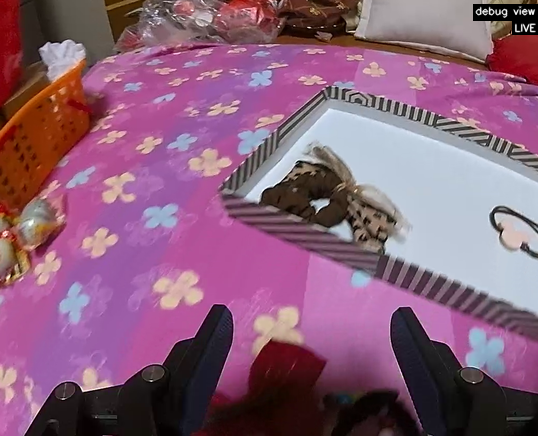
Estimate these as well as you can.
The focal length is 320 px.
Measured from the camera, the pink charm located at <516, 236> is 23.7 centimetres away.
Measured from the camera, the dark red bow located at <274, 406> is 17.8 centimetres away.
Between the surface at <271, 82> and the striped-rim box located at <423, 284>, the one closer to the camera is the striped-rim box located at <423, 284>.
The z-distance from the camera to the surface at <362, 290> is 23.3 centimetres.
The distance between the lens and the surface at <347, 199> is 26.8 centimetres.
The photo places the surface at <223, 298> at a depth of 24.1 centimetres.
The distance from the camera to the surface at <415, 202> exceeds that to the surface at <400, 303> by 6.5 centimetres.
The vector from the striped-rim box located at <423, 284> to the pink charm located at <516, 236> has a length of 13.2 centimetres.
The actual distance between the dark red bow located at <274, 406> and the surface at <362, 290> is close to 11.0 centimetres.
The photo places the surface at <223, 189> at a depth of 26.7 centimetres.
